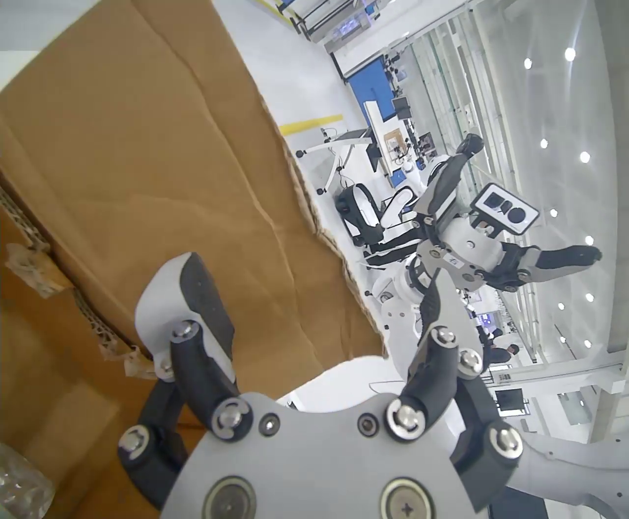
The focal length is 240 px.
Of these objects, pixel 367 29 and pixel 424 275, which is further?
pixel 367 29

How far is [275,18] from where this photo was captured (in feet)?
9.51

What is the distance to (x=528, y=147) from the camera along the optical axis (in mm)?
6017

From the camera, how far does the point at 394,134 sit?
2.13m

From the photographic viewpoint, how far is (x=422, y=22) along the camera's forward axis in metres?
4.47

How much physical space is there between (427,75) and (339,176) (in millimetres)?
6401

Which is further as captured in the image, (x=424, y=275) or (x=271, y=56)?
(x=271, y=56)

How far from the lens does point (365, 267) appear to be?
2.93m

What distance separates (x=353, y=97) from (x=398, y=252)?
490.5cm

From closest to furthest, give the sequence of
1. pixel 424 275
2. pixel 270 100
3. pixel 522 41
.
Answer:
1. pixel 424 275
2. pixel 270 100
3. pixel 522 41

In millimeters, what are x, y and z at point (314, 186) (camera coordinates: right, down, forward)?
(-61, -750, 2395)

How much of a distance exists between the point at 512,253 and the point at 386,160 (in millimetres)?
1921

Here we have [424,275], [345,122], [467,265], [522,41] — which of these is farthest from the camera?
[522,41]

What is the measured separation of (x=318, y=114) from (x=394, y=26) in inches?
140.42

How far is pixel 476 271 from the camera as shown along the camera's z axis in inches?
8.49

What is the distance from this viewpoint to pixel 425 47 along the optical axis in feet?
20.80

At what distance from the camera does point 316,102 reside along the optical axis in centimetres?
335.9

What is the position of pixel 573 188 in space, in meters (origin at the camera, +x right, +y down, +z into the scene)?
(5.739, -1.622, 4.864)

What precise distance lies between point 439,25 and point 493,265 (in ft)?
23.27

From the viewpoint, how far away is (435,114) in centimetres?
707.3

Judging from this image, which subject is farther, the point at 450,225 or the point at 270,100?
the point at 270,100

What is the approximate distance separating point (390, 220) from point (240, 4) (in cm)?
269.6

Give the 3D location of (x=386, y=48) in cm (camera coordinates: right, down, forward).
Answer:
(145.7, -468.4, 494.7)
